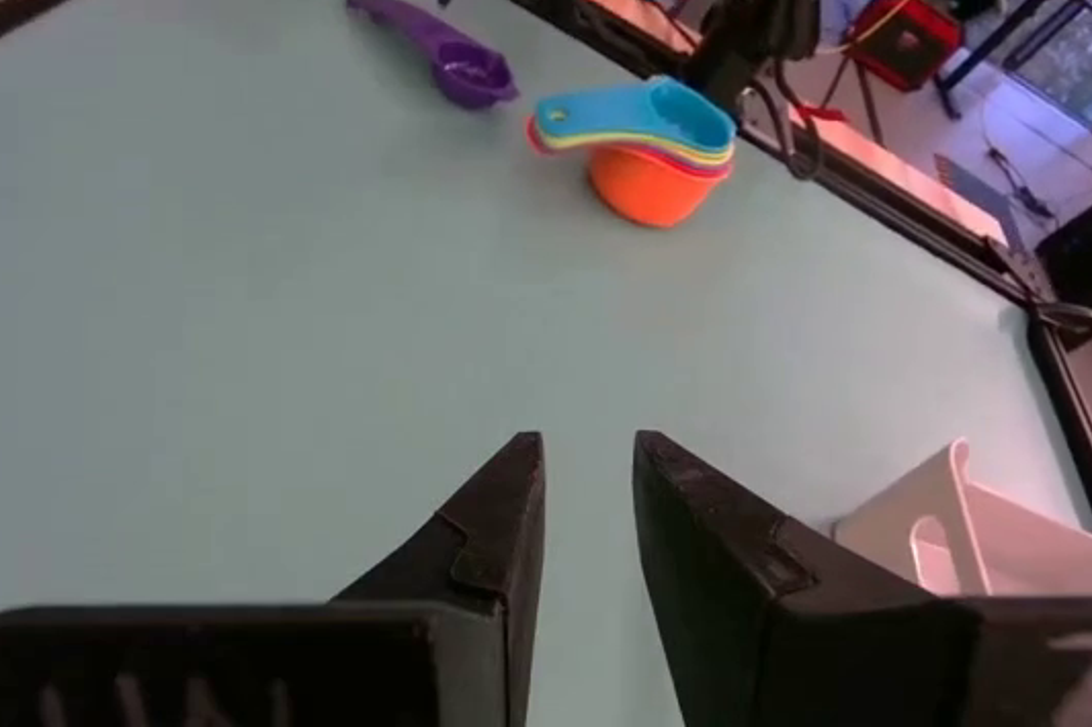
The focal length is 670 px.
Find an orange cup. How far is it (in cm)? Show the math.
Location: (650, 191)
Edge pixels: (590, 177), (703, 199)
Apparent size = √((703 − 590)² + (199 − 177)²) = 115 px
True size ≈ 7.3 cm
Depth = focal length × true size / apparent size = 670 × 7.3 / 115 = 42.5 cm
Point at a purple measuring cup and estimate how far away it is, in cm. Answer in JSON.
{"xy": [472, 72], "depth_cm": 43.5}
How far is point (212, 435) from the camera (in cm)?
25.3
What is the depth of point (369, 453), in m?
0.28
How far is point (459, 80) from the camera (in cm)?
41.4
